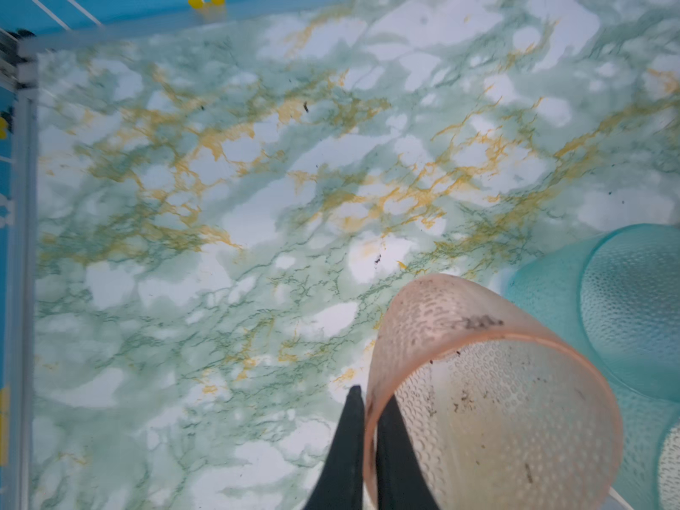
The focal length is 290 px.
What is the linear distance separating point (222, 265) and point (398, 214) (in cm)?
16.9

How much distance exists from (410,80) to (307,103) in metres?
0.104

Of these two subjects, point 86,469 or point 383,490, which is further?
point 86,469

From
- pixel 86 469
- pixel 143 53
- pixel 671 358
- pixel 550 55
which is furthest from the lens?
pixel 143 53

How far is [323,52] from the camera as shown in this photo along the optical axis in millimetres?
281

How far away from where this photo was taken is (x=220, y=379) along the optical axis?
27.0 cm

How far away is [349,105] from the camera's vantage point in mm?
273

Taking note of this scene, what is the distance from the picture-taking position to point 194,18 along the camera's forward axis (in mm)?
313

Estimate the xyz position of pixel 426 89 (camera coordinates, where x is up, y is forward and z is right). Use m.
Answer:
(0.152, 0.264, 0.086)

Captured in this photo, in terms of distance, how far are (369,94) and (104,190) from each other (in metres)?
0.272

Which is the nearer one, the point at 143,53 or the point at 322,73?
the point at 322,73

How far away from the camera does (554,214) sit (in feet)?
0.787

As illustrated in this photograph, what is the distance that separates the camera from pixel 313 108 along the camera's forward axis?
0.911ft

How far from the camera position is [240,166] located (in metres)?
0.283

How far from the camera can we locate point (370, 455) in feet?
0.250

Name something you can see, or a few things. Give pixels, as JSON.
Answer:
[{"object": "short pink glass", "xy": [495, 397]}]

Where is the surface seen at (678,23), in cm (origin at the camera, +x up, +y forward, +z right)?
(21.6, 23.4, 33.8)

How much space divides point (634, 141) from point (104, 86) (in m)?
0.523
